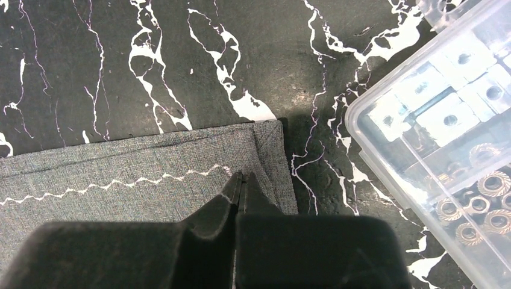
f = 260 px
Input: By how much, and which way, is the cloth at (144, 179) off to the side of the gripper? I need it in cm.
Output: left 6.9 centimeters
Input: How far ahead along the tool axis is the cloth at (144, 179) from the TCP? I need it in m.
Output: 0.017 meters
